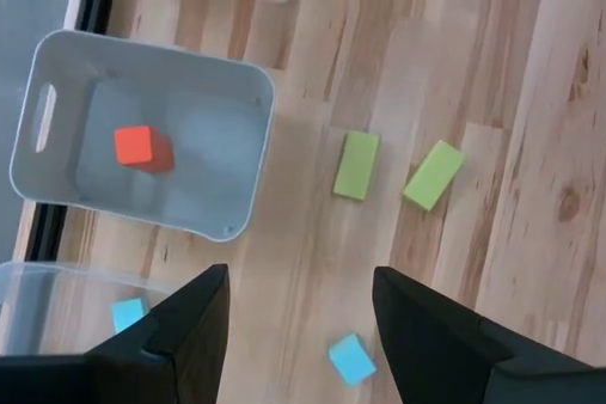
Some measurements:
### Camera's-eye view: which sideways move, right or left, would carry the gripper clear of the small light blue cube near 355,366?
left

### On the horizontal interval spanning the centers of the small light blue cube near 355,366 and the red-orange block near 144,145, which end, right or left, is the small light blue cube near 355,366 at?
right

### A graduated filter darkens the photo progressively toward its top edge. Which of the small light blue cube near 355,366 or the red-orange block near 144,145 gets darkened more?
the red-orange block

